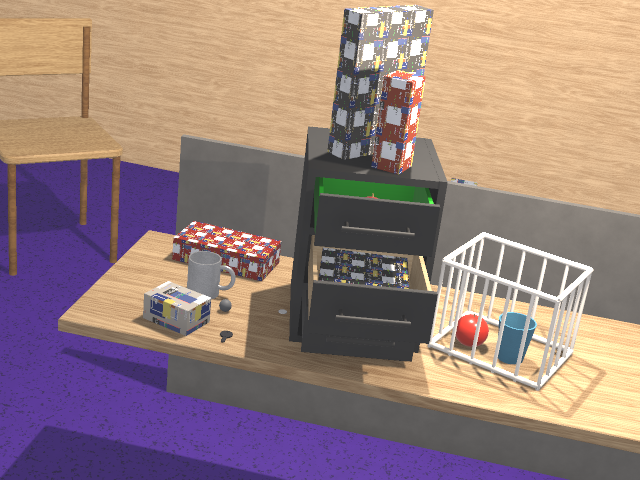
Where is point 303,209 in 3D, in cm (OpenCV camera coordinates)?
(-3.4, -6.2, 203.0)

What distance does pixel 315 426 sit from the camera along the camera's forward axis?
2.977m

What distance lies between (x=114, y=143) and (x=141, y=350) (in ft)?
2.833

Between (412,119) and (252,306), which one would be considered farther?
(252,306)

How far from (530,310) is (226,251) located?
2.461ft

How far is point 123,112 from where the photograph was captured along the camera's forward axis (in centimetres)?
477.9

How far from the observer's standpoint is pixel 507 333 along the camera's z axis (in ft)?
6.922

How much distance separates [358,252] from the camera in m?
2.092

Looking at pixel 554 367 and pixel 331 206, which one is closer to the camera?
pixel 331 206

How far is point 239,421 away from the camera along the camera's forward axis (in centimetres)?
295.7

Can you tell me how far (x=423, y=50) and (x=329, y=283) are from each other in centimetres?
56.9

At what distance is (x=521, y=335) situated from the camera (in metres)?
2.101

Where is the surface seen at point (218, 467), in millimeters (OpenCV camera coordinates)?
(-279, 625, 2744)

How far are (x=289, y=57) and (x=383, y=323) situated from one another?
2.816 metres

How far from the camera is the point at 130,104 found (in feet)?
15.596

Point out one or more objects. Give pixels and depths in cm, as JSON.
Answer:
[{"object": "cup", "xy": [514, 337], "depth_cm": 210.5}]

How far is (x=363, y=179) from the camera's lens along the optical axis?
1.982 m
